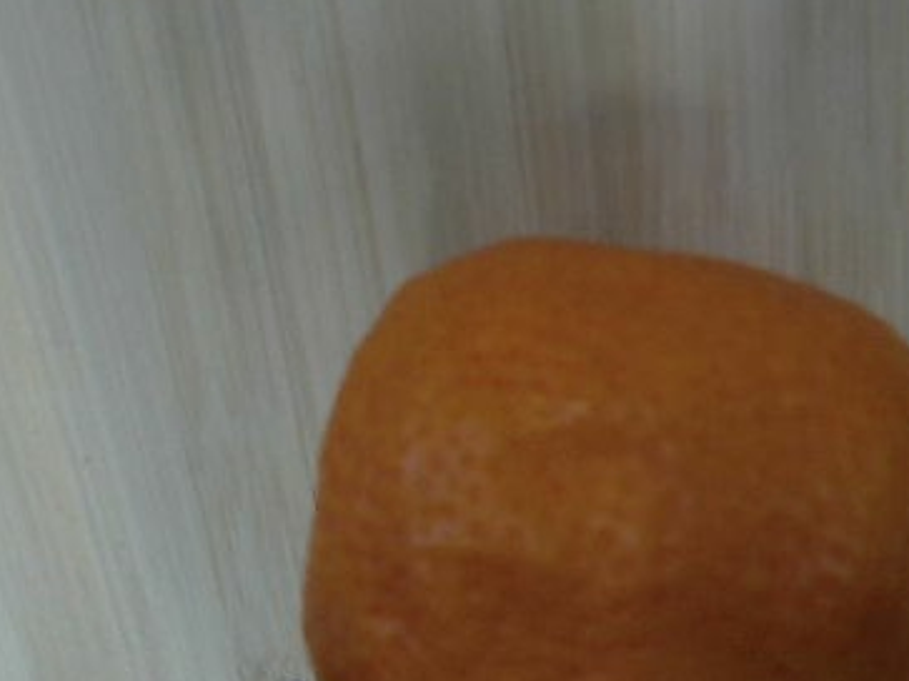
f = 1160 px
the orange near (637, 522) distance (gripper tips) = 4.8 cm.
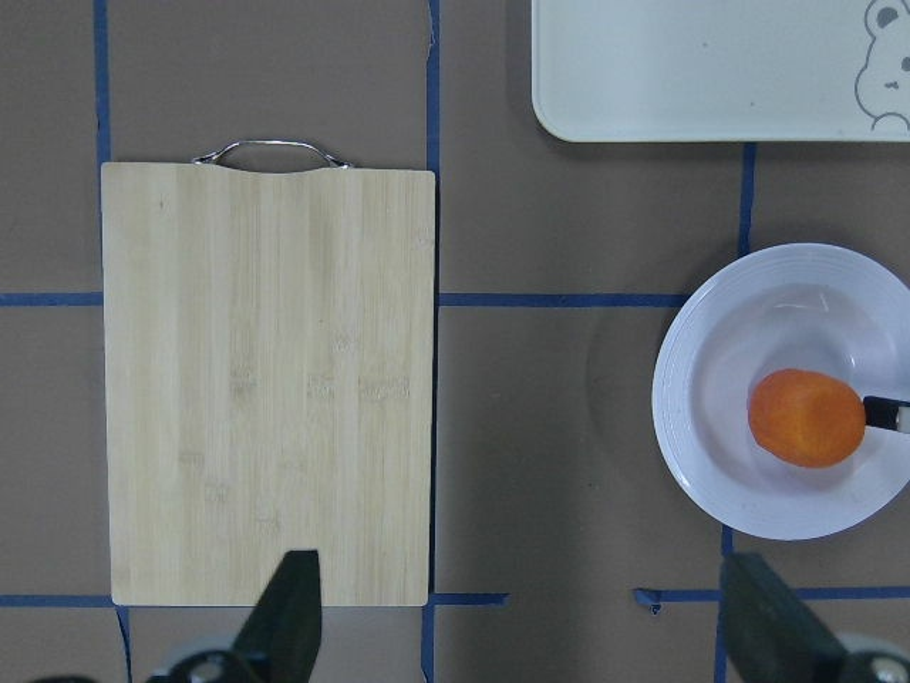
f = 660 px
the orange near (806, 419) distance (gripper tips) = 37.3 cm.
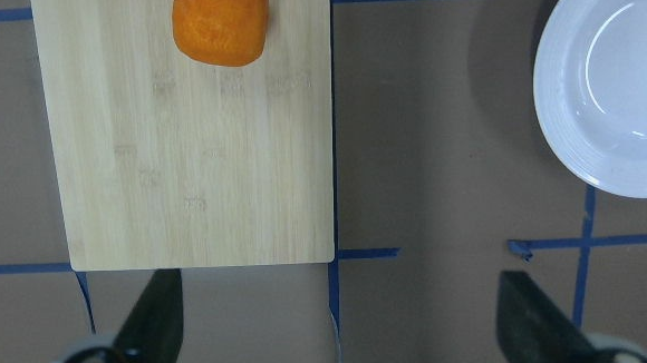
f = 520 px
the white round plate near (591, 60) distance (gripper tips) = 37.9 cm.
